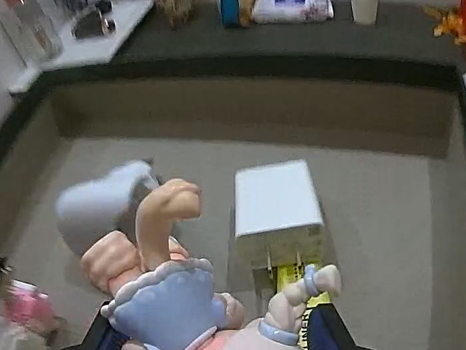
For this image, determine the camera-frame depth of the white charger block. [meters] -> Maybe 0.184 meters.
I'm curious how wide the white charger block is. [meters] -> I'd estimate 0.038 meters.
